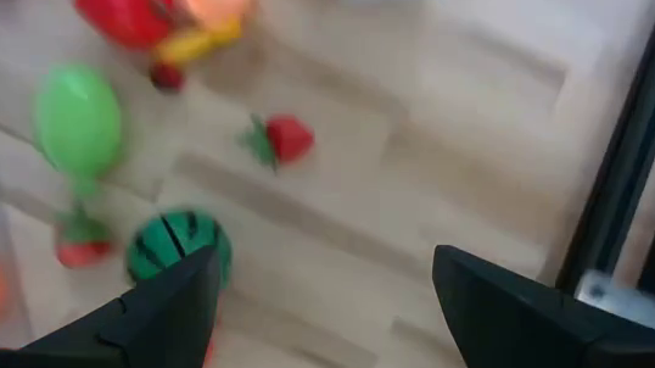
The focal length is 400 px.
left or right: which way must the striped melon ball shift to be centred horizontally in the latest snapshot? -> right
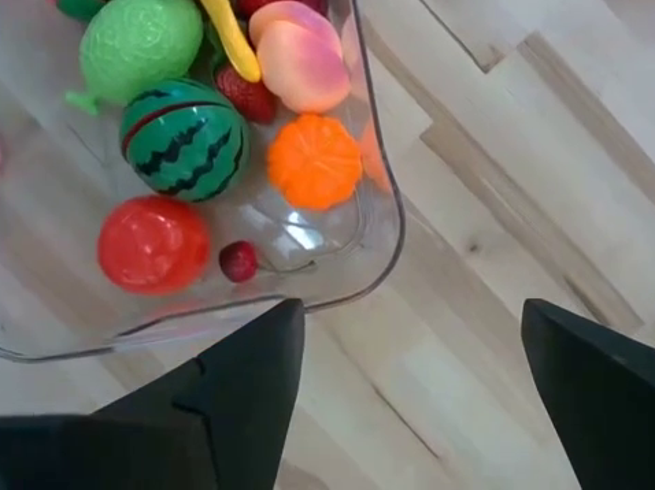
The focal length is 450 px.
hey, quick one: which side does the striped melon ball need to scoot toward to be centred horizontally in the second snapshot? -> right
